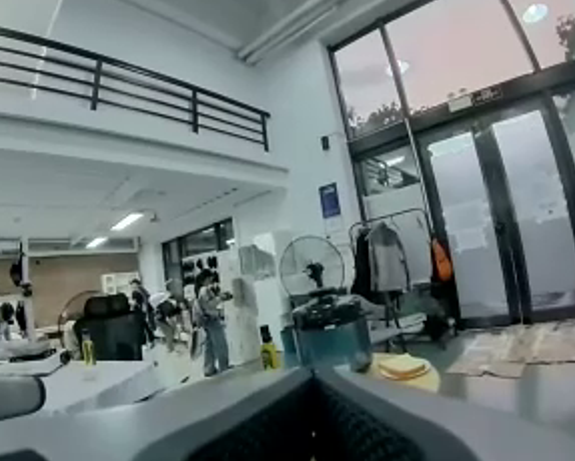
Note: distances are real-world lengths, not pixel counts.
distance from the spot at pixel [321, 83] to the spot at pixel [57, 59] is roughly 3.42 m
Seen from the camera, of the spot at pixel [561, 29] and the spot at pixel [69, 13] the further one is the spot at pixel [69, 13].
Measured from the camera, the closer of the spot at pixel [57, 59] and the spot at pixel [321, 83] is the spot at pixel [57, 59].
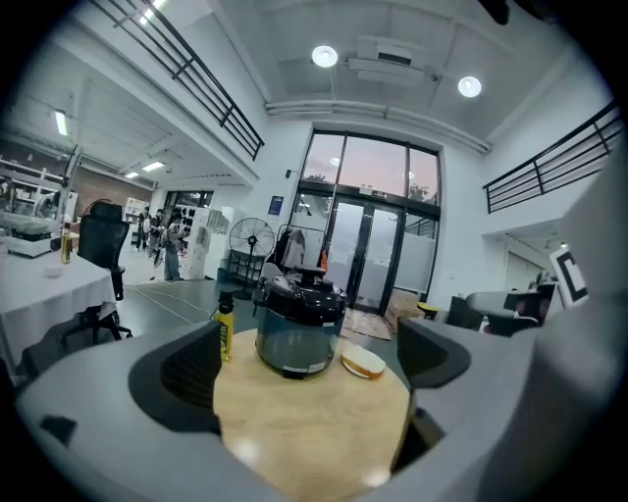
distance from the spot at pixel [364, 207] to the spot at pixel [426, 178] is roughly 1.96 m
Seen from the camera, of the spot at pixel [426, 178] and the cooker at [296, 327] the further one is the spot at pixel [426, 178].
